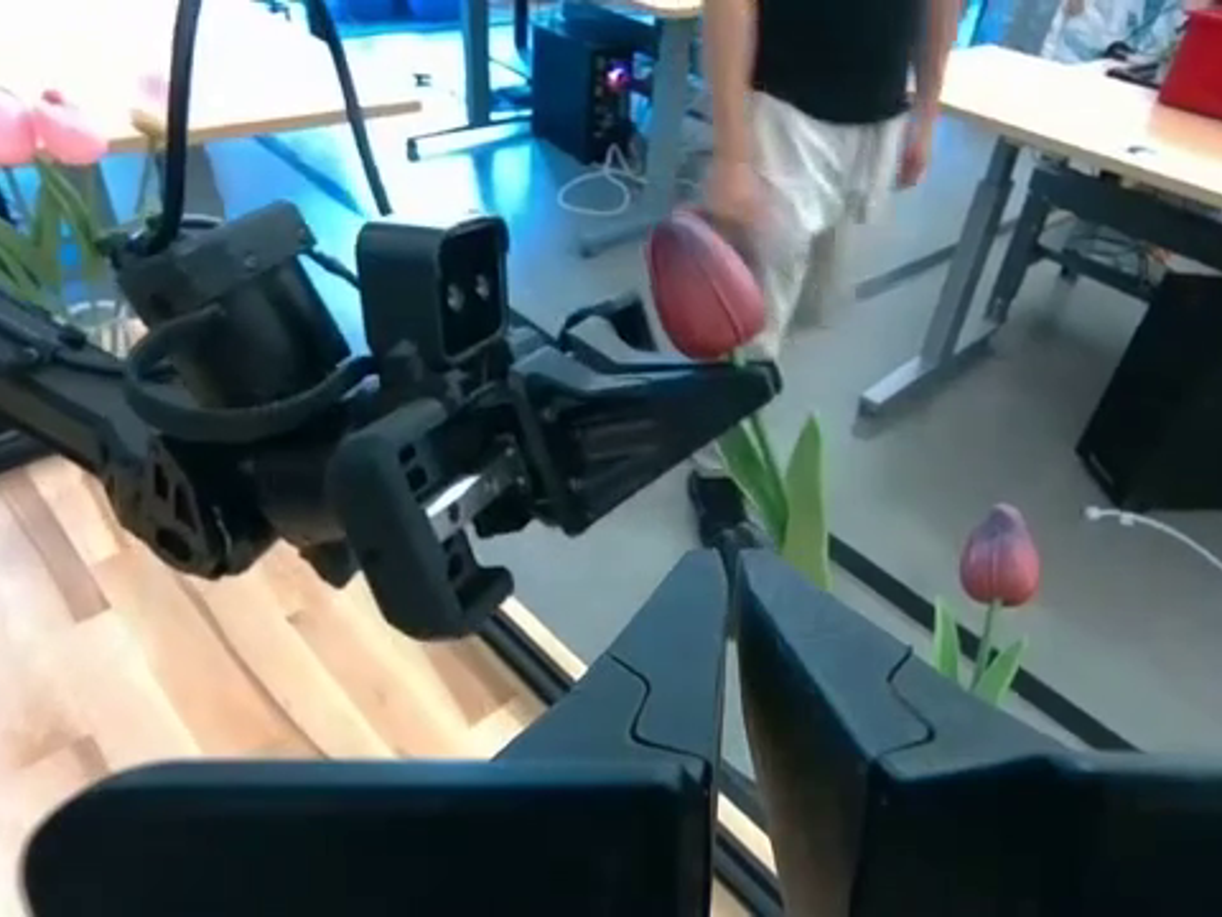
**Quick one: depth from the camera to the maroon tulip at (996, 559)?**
Roughly 35.7 cm.

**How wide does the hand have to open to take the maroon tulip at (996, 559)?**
Somewhere near 3.2 cm.

